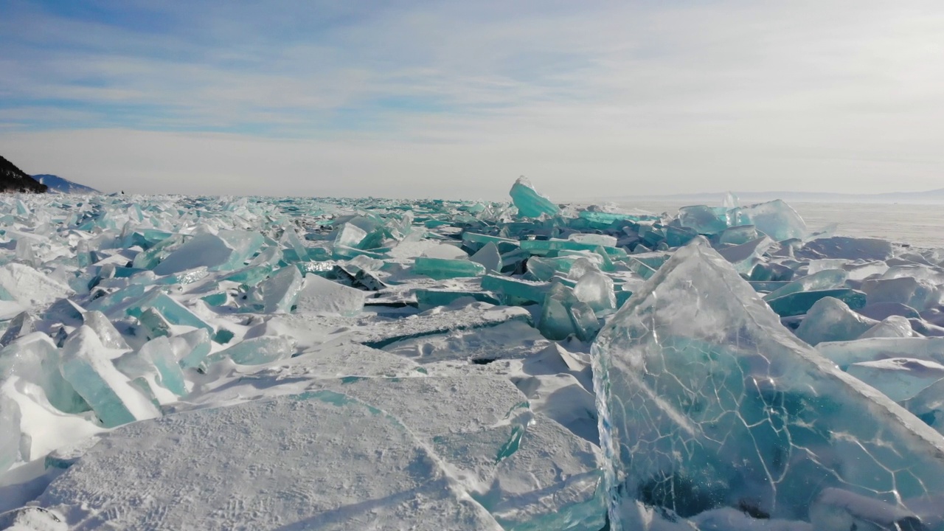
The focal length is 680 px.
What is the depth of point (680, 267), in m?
3.493
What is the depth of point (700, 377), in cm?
322.5
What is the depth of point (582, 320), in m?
5.817
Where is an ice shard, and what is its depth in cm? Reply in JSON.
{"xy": [102, 380], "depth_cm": 390.0}
